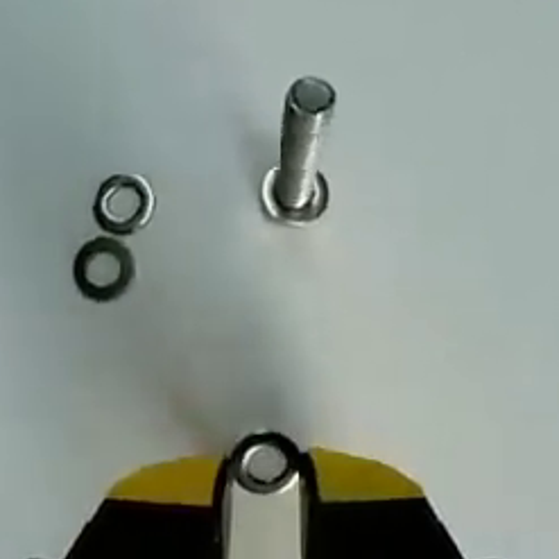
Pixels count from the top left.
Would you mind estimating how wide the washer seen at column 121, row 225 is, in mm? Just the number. 20
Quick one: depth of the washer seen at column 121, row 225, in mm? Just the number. 145
